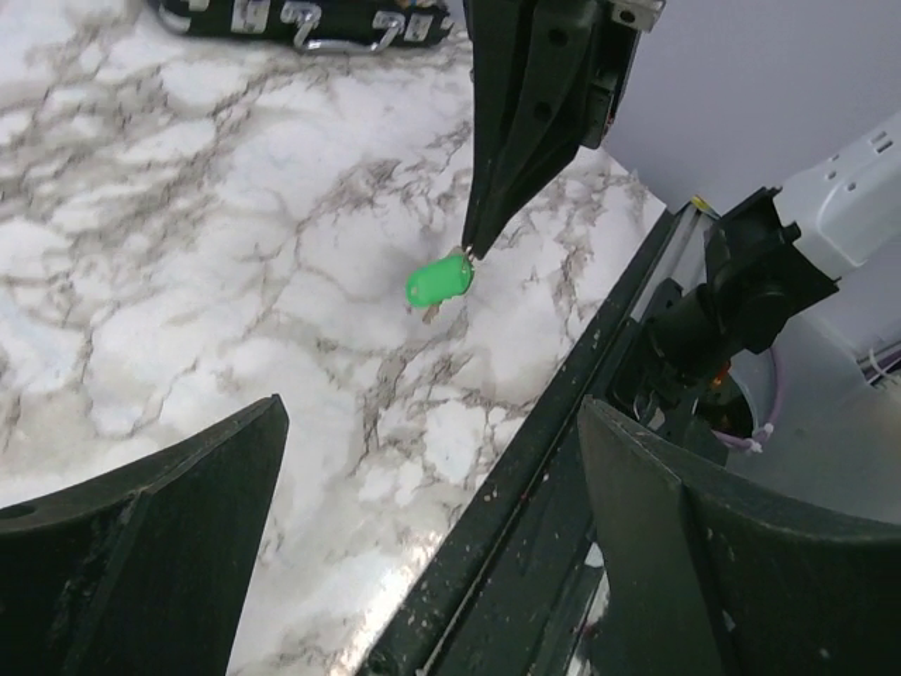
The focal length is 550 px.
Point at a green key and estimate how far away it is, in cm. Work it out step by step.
Location: (445, 278)
Edge pixels: (432, 262), (446, 299)
Apparent size = sqrt((446 - 432)^2 + (299 - 262)^2) = 40 px
True size: about 2.1 cm
Distance = focal length * true size / apparent size = 550 * 2.1 / 40 = 28.9 cm
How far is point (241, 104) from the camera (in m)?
0.402
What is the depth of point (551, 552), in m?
0.323
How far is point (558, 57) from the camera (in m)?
0.211
